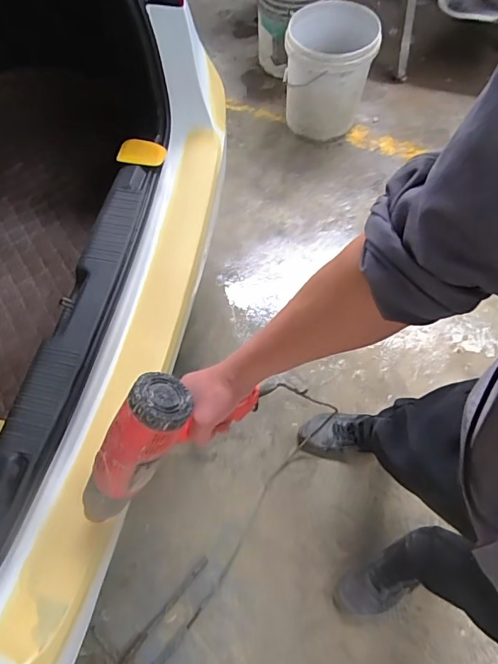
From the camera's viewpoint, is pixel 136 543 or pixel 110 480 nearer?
pixel 110 480

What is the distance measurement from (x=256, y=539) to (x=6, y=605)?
770 millimetres

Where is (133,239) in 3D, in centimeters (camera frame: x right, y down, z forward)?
(-21.3, -17.0, 82.8)

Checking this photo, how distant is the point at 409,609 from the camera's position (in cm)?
117.8

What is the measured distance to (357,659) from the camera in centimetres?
113.9

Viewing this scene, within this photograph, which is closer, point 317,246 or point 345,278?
point 345,278

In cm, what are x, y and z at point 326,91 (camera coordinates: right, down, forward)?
(27.3, -86.7, 165.1)

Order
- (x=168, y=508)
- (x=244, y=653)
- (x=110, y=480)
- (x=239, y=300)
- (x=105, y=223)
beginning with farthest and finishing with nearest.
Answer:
(x=239, y=300), (x=168, y=508), (x=244, y=653), (x=105, y=223), (x=110, y=480)

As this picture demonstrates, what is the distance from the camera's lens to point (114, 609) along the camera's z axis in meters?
1.143

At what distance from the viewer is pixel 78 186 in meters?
1.042

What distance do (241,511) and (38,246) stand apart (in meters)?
0.852

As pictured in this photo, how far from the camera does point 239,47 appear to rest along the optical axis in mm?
2158

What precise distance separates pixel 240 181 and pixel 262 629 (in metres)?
1.486

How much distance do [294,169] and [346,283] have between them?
1558 mm

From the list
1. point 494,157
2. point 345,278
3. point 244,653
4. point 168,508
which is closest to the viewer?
point 494,157

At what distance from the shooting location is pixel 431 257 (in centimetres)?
31.6

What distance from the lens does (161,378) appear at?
520mm

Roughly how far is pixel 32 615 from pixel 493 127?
71.4 cm

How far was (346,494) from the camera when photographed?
1276 millimetres

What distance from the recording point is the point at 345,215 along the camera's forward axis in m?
1.705

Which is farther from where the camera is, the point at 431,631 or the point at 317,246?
the point at 317,246

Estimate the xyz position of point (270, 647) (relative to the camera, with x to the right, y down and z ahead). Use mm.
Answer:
(46, 743, 1136)

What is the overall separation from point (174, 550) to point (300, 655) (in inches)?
14.86
